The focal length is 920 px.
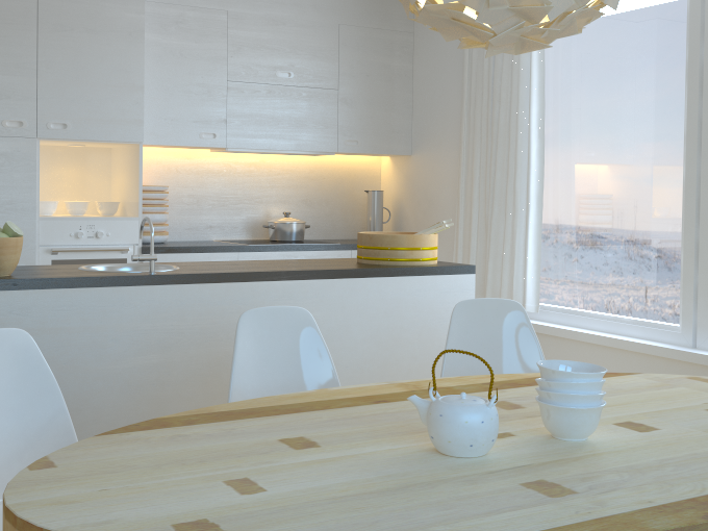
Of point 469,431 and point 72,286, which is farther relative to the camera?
point 72,286

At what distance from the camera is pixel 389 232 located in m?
4.50

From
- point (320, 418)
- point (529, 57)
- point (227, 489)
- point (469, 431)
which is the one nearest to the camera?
point (227, 489)

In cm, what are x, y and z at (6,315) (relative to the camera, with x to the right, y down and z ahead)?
(-121, 18, 317)

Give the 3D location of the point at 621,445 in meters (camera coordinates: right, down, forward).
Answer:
(0.57, 0.38, 2.02)

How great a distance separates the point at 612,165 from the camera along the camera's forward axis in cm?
499

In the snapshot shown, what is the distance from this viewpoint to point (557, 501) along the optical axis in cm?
164

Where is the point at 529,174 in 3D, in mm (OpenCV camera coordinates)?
(1001, -522, 5291)

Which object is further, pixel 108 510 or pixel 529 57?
pixel 529 57

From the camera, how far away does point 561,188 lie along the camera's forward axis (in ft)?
17.5

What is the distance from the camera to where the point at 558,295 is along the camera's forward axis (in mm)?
5370

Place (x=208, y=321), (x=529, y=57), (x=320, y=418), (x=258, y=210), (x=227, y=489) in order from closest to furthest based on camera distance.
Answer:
(x=227, y=489) < (x=320, y=418) < (x=208, y=321) < (x=529, y=57) < (x=258, y=210)

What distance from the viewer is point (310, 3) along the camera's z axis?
592 centimetres

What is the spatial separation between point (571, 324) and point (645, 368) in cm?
60

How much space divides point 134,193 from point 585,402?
3.81m

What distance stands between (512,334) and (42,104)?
2982mm

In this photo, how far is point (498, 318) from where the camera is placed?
3.30 meters

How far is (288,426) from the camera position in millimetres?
2115

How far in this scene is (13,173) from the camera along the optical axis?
4851mm

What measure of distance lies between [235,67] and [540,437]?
413 cm

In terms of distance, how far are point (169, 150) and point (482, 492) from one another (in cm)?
461

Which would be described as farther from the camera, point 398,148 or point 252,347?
point 398,148

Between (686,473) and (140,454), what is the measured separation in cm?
107
